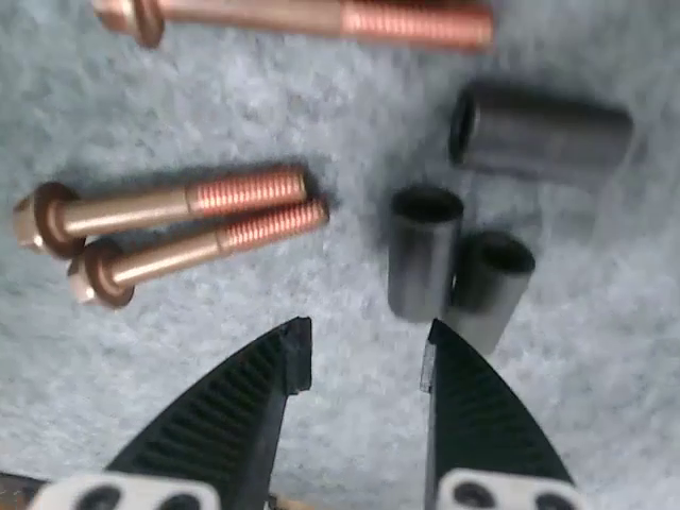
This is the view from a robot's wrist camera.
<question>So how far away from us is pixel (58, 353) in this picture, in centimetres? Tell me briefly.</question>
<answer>The camera sees pixel (58, 353) at a depth of 17.9 cm.</answer>
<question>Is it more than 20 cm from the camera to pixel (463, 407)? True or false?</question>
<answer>False</answer>
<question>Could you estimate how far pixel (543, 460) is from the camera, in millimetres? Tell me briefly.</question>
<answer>In this image, the depth of pixel (543, 460) is roughly 81 mm.</answer>
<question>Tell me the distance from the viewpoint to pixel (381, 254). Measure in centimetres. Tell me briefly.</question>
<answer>Seen from the camera, pixel (381, 254) lies at a depth of 14.1 cm.</answer>
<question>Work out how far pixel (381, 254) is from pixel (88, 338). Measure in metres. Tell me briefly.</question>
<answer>Pixel (381, 254) and pixel (88, 338) sit about 0.112 m from each other.</answer>
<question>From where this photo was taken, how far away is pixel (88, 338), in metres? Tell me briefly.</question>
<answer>The distance from the camera to pixel (88, 338) is 0.172 m.</answer>
